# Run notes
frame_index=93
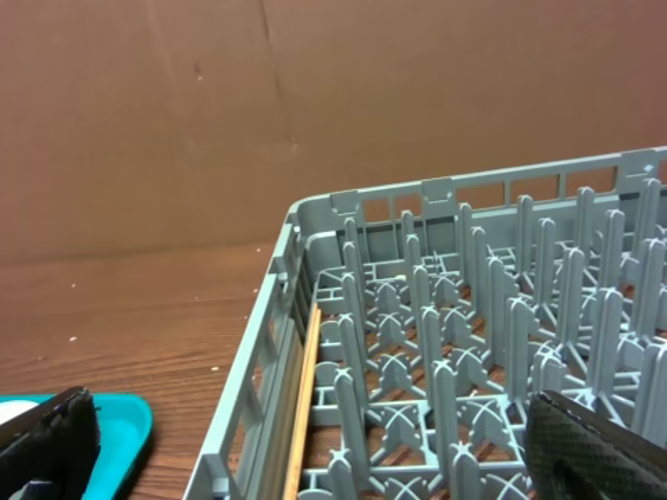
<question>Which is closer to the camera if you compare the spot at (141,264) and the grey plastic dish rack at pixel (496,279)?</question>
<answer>grey plastic dish rack at pixel (496,279)</answer>
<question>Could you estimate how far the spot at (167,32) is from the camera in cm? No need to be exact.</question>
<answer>57</answer>
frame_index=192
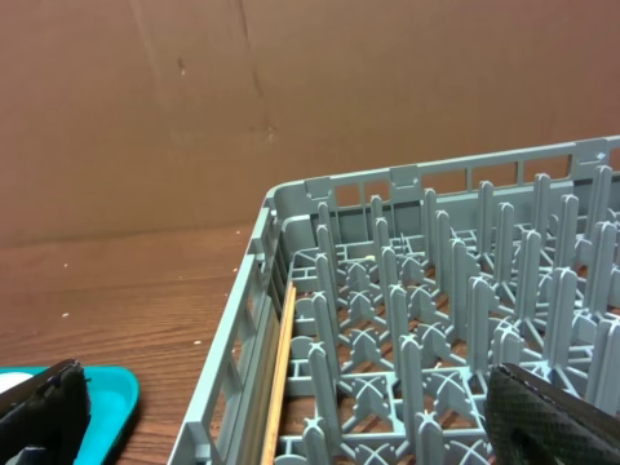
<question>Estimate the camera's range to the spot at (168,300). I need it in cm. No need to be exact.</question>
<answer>50</answer>
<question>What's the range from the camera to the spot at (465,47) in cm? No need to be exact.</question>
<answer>53</answer>
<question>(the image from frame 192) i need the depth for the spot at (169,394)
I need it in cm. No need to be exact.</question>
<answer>36</answer>
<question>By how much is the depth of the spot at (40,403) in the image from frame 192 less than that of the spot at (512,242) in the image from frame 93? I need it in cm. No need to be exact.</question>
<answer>40</answer>
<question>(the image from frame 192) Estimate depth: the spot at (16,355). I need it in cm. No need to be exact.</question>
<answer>44</answer>
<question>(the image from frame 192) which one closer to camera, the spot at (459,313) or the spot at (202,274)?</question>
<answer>spot at (459,313)</answer>
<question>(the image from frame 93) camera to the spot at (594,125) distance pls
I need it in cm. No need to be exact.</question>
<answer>55</answer>
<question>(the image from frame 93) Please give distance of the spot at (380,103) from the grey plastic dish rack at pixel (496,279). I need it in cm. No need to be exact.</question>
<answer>30</answer>
